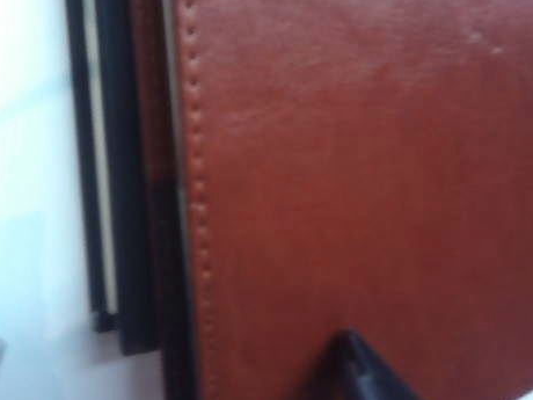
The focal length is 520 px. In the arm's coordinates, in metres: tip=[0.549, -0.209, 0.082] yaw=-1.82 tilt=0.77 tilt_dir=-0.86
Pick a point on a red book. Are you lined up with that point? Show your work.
Red book: at (373, 115)
Spot straight below the gripper: (137, 334)
Error right in the picture: about 0.037 m
Error up in the picture: about 0.045 m
Picture right, in the arm's axes = (cos(yaw), sin(yaw)) = (cos(-1.82), sin(-1.82)) = (-0.247, -0.969)
Picture up, in the arm's axes = (-sin(yaw), cos(yaw)) = (0.969, -0.247)
Move = error right * picture right + error up * picture up = 0.037 * (-0.247, -0.969) + 0.045 * (0.969, -0.247) = (0.034, -0.047) m
New position = tip + move = (0.549, -0.209) + (0.034, -0.047) = (0.583, -0.256) m
Distance to move = sqrt(0.034^2 + (-0.047)^2) = 0.058 m
Lined up (within 0.02 m)? 0.058 >= 0.02, so no
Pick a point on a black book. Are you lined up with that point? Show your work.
Black book: at (129, 206)
Spot straight below the gripper: (137, 334)
Error right in the picture: about -0.004 m
Error up in the picture: about 0.026 m
Picture right, in the arm's axes = (cos(yaw), sin(yaw)) = (cos(-1.82), sin(-1.82)) = (-0.247, -0.969)
Picture up, in the arm's axes = (-sin(yaw), cos(yaw)) = (0.969, -0.247)
Move = error right * picture right + error up * picture up = -0.004 * (-0.247, -0.969) + 0.026 * (0.969, -0.247) = (0.026, -0.003) m
New position = tip + move = (0.549, -0.209) + (0.026, -0.003) = (0.575, -0.212) m
Distance to move = sqrt(0.026^2 + (-0.003)^2) = 0.026 m
Lined up (within 0.02 m)? 0.026 >= 0.02, so no
